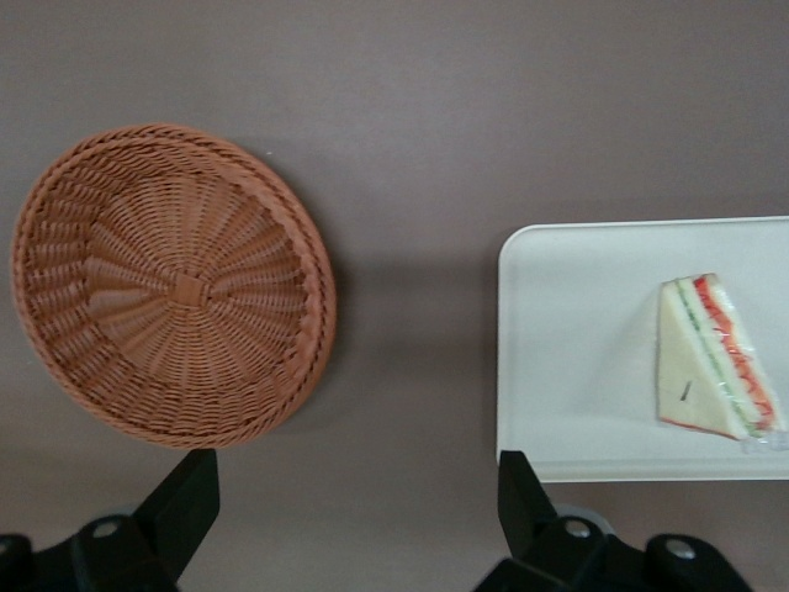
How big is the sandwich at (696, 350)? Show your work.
True span ≈ 13.8 cm
Edges: (673, 282), (727, 437)
Span in the image = √((727 - 673)² + (437 - 282)²) = 164 px
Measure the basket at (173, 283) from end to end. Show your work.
True span ≈ 28.9 cm
Edges: (67, 151), (282, 420)
Span in the image = √((282 - 67)² + (420 - 151)²) = 344 px
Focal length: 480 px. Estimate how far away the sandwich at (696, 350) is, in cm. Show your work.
Distance from the camera = focal length · true span / span in the image = 480 · 13.8 / 164 = 40.4 cm
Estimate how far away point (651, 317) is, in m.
0.452
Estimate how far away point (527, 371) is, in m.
0.471
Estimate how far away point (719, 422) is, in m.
0.382
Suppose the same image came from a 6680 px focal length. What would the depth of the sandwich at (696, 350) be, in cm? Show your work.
Distance from the camera = focal length · true span / span in the image = 6680 · 13.8 / 164 = 562.1 cm
